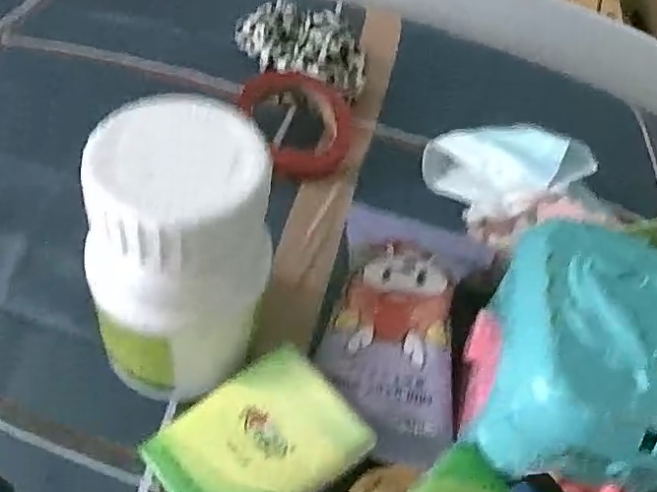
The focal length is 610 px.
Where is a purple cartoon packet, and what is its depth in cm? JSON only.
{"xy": [383, 349], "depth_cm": 21.4}
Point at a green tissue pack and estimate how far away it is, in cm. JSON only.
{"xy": [262, 443], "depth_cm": 18.6}
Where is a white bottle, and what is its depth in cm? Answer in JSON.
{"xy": [174, 172], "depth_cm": 15.0}
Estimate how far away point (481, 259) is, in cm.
22.7
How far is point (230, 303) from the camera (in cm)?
17.5
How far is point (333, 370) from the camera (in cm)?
21.8
